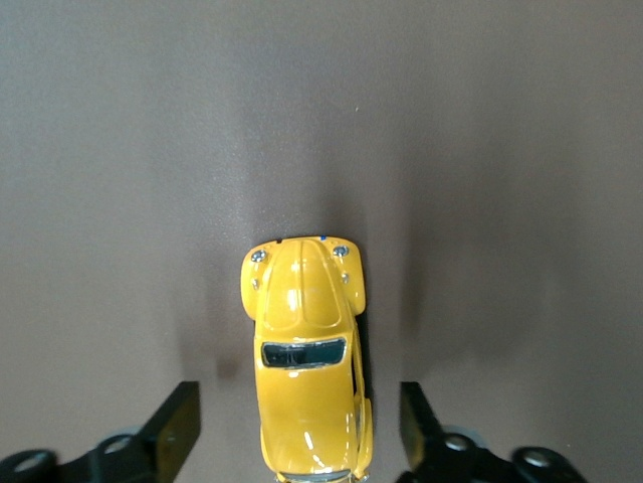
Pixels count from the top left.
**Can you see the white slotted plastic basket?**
No.

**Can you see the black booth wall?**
No.

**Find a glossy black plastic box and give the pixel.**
The camera can't see the glossy black plastic box from here.

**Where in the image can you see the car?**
(305,356)

